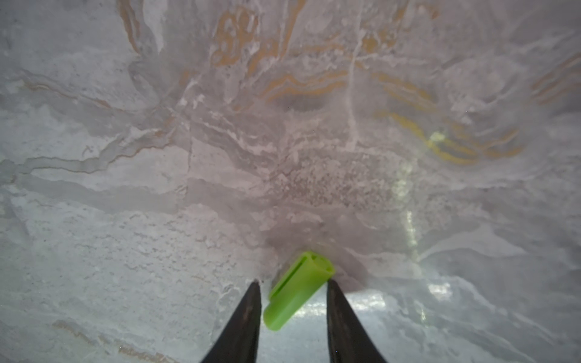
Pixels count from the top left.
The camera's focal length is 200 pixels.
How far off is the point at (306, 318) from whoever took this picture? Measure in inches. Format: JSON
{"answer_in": 4.1}

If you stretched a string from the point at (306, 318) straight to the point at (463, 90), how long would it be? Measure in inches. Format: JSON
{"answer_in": 4.5}

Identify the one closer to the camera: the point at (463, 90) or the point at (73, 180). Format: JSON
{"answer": "point at (463, 90)"}

